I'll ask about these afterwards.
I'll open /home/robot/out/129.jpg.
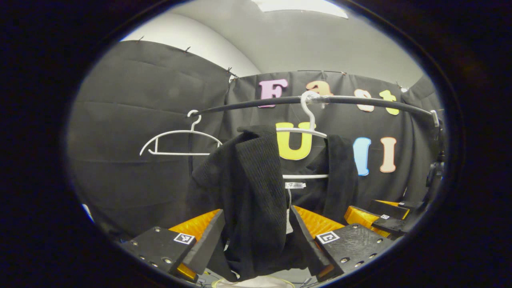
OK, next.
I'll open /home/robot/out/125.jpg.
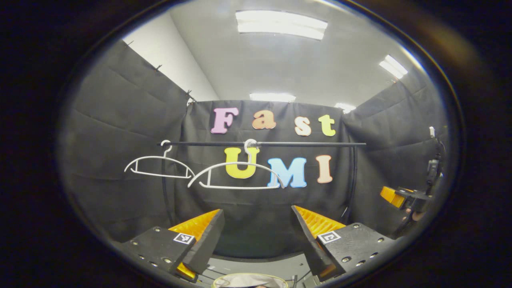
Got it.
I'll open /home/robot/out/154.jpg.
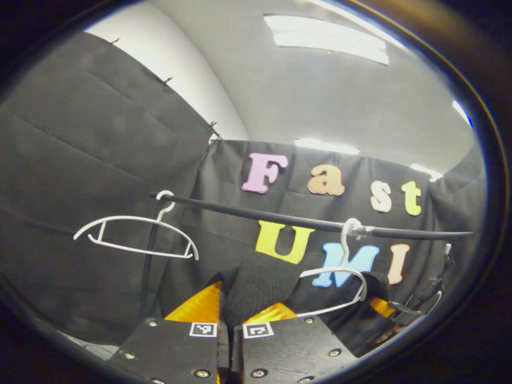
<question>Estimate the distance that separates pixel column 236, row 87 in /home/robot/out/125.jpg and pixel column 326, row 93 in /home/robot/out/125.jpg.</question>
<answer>225.8 cm</answer>
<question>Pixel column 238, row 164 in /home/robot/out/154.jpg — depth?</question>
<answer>125.6 cm</answer>
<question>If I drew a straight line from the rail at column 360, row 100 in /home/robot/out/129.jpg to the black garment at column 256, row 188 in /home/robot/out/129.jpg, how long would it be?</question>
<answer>28.8 cm</answer>
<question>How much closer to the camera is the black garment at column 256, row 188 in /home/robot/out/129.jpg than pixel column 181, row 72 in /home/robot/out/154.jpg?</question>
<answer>105.1 cm</answer>
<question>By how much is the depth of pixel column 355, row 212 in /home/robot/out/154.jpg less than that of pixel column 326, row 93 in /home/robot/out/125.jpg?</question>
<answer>165.4 cm</answer>
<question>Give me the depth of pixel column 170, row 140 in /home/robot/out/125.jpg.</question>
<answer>110.3 cm</answer>
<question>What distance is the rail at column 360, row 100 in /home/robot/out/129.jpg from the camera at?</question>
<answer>19.0 cm</answer>
